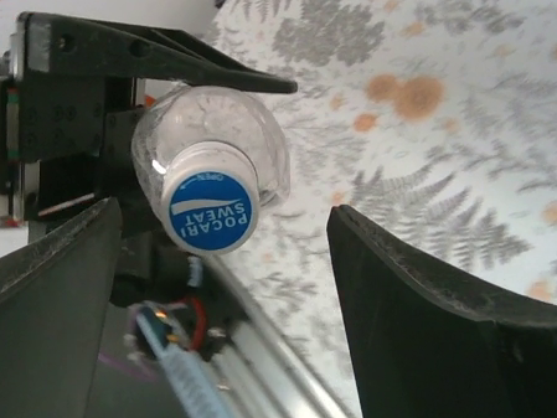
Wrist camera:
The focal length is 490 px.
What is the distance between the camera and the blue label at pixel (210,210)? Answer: It's roughly 14.2 cm from the lens.
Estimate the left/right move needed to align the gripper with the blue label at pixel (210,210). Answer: Best guess: 0.3 cm left.
